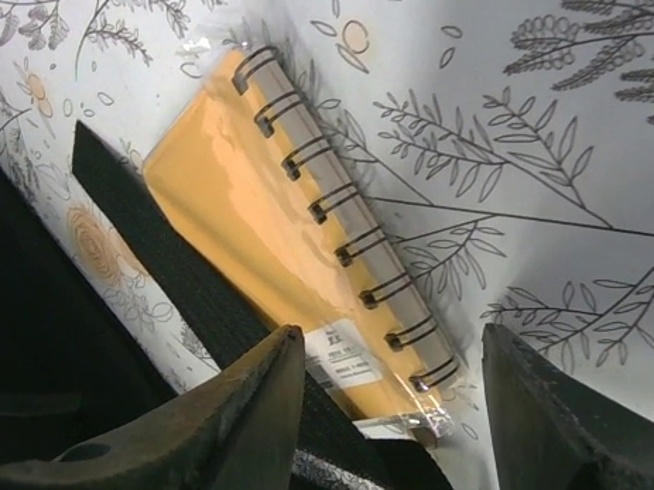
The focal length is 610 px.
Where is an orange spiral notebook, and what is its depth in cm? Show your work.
Position in the image: (250, 184)
Edges: (197, 95), (388, 415)
Size in the image = √((388 - 197)² + (415 - 95)²) = 373 px
Real size ≈ 10.4 cm
Depth = focal length · real size / size in the image = 610 · 10.4 / 373 = 17.0 cm
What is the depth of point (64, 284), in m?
0.28
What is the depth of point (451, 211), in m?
0.14
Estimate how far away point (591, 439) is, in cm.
7.5
